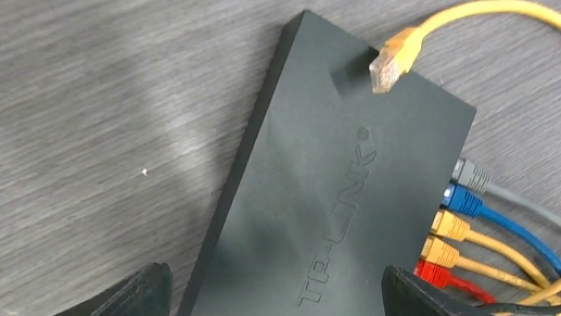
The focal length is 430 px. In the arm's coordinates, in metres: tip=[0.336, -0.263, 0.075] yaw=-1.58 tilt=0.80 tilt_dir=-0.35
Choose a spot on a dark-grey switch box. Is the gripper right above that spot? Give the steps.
Dark-grey switch box: pixel (342, 171)
Where the gripper would land: (251, 254)
Offset right in the image ~ 0.041 m
Offset up in the image ~ 0.034 m
Image right, in the arm's axes = (cos(yaw), sin(yaw)) = (cos(-1.58), sin(-1.58)) = (-0.009, -1.000)
Image up, in the arm's axes = (-sin(yaw), cos(yaw)) = (1.000, -0.009)
Move = offset right * image right + offset up * image up = 0.041 * (-0.009, -1.000) + 0.034 * (1.000, -0.009) = (0.034, -0.041) m
New position = tip + move = (0.336, -0.263) + (0.034, -0.041) = (0.370, -0.304) m
Length of the move = sqrt(0.034**2 + (-0.041)**2) = 0.053 m
Lined up (within 0.02 m)? 0.053 >= 0.02, so no
